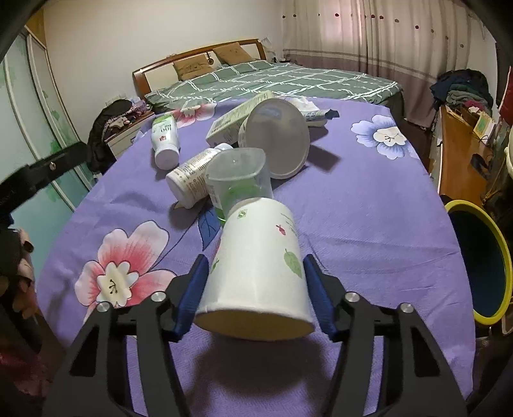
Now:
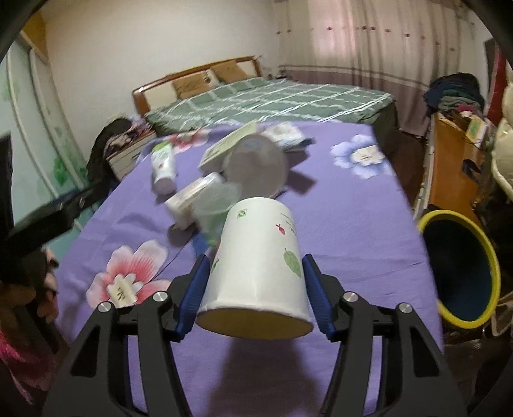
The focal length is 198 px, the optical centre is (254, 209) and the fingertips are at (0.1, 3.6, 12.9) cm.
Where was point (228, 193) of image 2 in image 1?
[248, 159]
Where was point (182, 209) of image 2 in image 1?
[187, 183]
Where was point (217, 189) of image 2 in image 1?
[234, 155]
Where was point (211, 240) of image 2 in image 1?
[222, 219]
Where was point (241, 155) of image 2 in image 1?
[257, 125]
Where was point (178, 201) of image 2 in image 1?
[182, 174]
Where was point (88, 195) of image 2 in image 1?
[59, 157]
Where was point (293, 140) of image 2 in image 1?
[316, 111]
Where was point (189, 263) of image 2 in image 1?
[193, 250]
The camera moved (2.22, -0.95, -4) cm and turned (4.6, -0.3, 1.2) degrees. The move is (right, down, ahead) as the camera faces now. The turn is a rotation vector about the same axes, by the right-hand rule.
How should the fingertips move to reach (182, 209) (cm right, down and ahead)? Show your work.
Same point in image 1: (187, 183)
Lens distortion: small
Corrected for the turn = (187, 183) rotated by (-4.6, 0.3, -1.2) degrees = (188, 200)
Parallax in y = 200 − 209 = -9 px, too small to triangulate
Depth by eye ≈ 23.5 cm
Right of the camera ≈ -9.0 cm
Down from the camera ≈ -0.1 cm
Offset = (right, down, depth) − fingertips = (-9.0, -0.1, 23.5) − (0.1, 3.6, 12.9) = (-9.1, -3.7, 10.6) cm
Between the fingers? no
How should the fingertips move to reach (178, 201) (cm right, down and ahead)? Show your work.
Same point in image 1: (182, 174)
Lens distortion: too large to triangulate
Depth by eye ≈ 23.8 cm
Right of the camera ≈ -9.7 cm
Down from the camera ≈ -1.1 cm
Offset = (right, down, depth) − fingertips = (-9.7, -1.1, 23.8) − (0.1, 3.6, 12.9) = (-9.8, -4.7, 10.9) cm
Between the fingers? no
